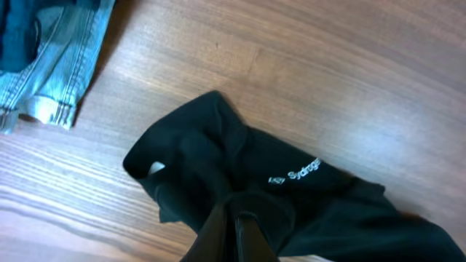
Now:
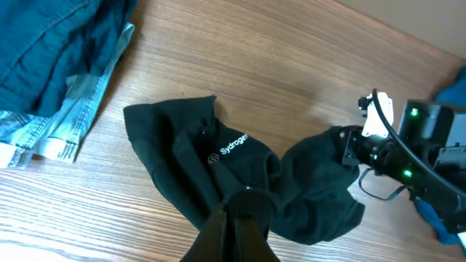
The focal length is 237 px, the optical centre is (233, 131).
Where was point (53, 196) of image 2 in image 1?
[51, 167]
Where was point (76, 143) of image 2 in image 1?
[71, 105]
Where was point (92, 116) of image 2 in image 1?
[91, 70]
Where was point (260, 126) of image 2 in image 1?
[321, 101]
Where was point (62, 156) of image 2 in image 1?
[56, 121]
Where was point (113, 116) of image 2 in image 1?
[120, 71]
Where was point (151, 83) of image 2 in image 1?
[173, 26]
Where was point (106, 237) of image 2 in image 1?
[113, 217]
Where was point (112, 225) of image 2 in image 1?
[120, 206]
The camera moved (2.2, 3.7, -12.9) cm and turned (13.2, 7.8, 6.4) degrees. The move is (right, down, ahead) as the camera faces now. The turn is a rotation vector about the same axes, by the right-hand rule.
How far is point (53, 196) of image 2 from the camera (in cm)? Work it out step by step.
Same point in image 1: (51, 167)
Lens distortion: small
Without the rotation = (51, 167) rotated by (-13.2, -7.8, -6.4) degrees = (-16, 263)
Disparity in x = -16 - 53 = -69 px
Pixels from centre = -16 - 233 = -249 px
Depth = (focal length · move right - pixels from centre · move ahead) / disparity = (237 · 2.2 - (-249) · (-12.9)) / (-69) = (521.4 - 3212.1) / (-69) = -2690.7 / (-69) = 39.0 cm
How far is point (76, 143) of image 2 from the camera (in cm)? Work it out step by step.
Same point in image 1: (71, 105)
Lens distortion: small
Without the rotation = (71, 105) rotated by (-13.2, -7.8, -6.4) degrees = (17, 183)
Disparity in x = 17 - 76 = -59 px
Pixels from centre = 17 - 233 = -216 px
Depth = (focal length · move right - pixels from centre · move ahead) / disparity = (237 · 2.2 - (-216) · (-12.9)) / (-59) = (521.4 - 2786.4) / (-59) = -2265 / (-59) = 38.4 cm
